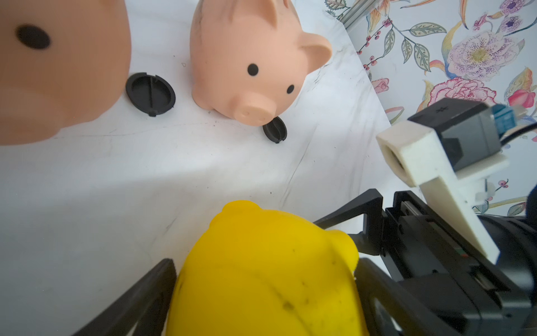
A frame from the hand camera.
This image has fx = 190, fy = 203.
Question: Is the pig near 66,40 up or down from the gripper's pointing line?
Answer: Up.

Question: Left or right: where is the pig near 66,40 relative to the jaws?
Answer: Left.

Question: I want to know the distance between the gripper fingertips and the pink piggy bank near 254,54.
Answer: ~4.9 in.

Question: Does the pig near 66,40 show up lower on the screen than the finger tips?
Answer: No.

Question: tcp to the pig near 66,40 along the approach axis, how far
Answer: ~0.6 in.

